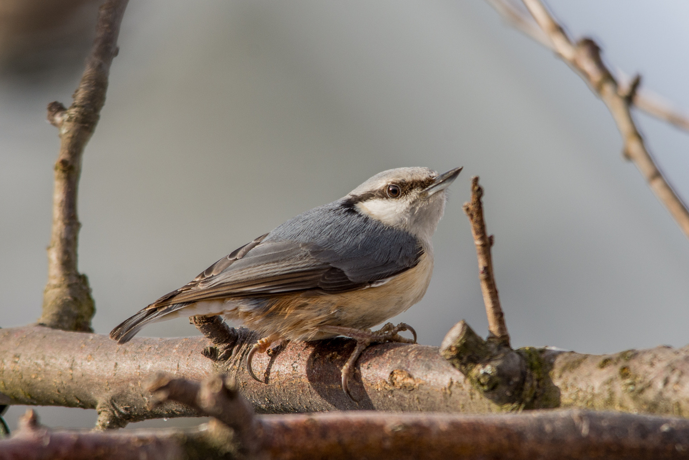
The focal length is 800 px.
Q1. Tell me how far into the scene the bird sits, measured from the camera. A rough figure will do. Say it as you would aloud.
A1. Twenty-six centimetres.

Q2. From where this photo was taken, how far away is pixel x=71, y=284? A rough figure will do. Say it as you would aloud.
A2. Thirty centimetres.

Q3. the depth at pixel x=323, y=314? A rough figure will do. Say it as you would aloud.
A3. Twenty-six centimetres.

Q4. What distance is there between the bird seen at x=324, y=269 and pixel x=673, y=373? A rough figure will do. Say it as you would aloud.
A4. Twelve centimetres.

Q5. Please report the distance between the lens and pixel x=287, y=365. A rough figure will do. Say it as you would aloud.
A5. Twenty-four centimetres.

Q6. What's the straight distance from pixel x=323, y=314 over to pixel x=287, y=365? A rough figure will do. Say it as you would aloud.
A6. Two centimetres.

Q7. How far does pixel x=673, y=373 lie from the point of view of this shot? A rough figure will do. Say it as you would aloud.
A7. Eighteen centimetres.

